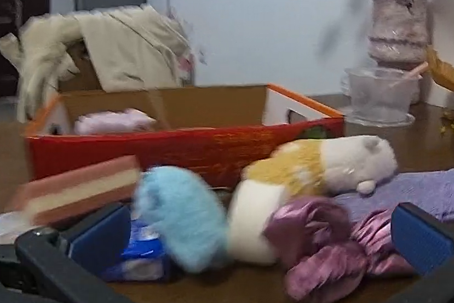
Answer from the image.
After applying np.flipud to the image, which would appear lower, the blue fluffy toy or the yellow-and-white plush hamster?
the yellow-and-white plush hamster

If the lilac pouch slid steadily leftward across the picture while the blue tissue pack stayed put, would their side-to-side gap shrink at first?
yes

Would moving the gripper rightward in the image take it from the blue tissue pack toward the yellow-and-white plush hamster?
yes

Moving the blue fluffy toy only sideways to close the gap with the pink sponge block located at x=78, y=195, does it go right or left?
left

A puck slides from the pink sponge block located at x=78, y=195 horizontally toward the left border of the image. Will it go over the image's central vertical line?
no

